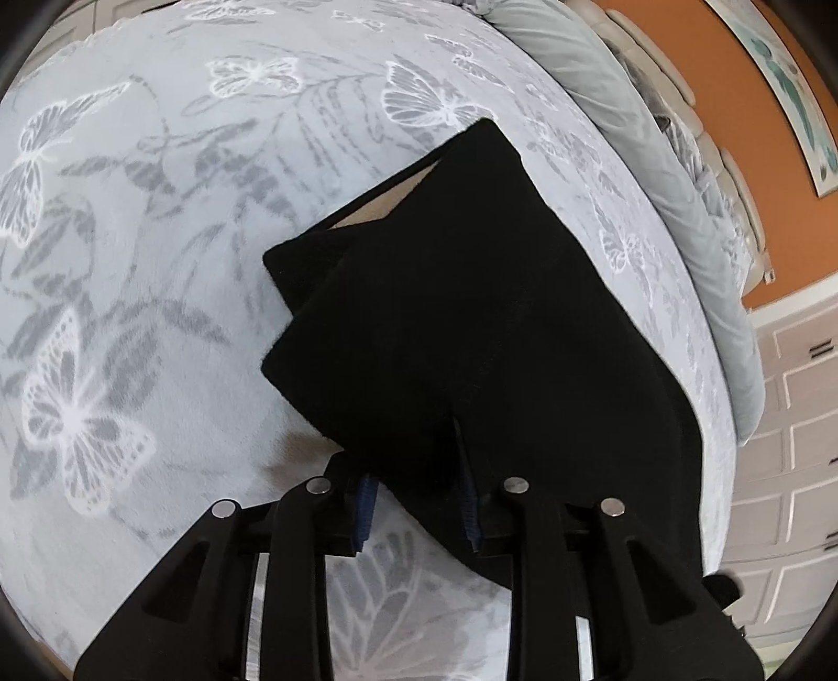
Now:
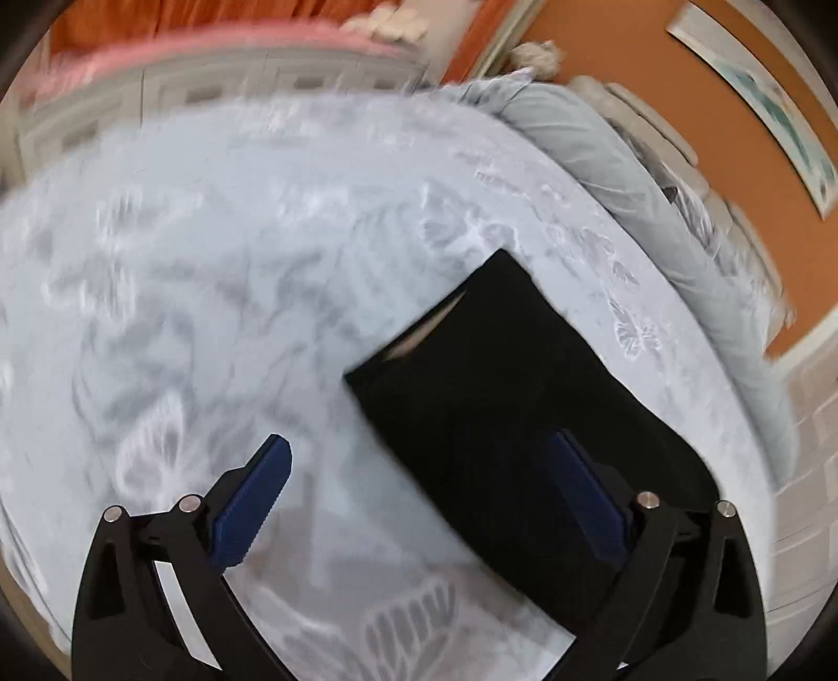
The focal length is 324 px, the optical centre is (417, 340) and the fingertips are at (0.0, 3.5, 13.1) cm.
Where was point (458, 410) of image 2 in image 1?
[419, 303]
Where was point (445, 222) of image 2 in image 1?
[414, 94]
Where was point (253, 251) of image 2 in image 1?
[174, 125]
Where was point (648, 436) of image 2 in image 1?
[634, 358]
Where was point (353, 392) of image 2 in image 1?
[274, 274]
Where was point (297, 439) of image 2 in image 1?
[206, 345]
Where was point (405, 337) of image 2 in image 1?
[354, 207]
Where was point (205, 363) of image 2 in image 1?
[104, 263]
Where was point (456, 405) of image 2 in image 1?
[417, 297]
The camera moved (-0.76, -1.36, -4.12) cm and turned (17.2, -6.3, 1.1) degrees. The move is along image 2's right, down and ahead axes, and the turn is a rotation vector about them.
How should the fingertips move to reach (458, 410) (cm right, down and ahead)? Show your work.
In image 1: (419, 303)
Lens distortion: small
Without the rotation = (419, 303) rotated by (-17.2, 6.3, -1.1) degrees = (456, 401)
Shift in y = 401 − 410 = -9 px, too small to triangulate
Estimated depth ≈ 18.7 cm
Right of the camera = (x − centre x) × depth ÷ focal length = (458 − 417) × 18.7 ÷ 324 = 2.4 cm
Down from the camera = (y − centre y) × depth ÷ focal length = (410 − 340) × 18.7 ÷ 324 = 4.0 cm
Offset = (right, down, depth) − fingertips = (2.4, 4.0, 18.7) − (0.0, 3.5, 13.1) = (2.4, 0.5, 5.6) cm
Between the fingers? no
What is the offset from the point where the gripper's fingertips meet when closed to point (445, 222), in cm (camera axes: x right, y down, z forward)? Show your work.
In image 1: (414, 94)
Lens distortion: too large to triangulate
Estimated depth ≈ 29.2 cm
Right of the camera ≈ 2.7 cm
Down from the camera ≈ -11.2 cm
Offset = (right, down, depth) − fingertips = (2.7, -11.2, 29.2) − (0.0, 3.5, 13.1) = (2.7, -14.7, 16.1) cm
Between the fingers? no
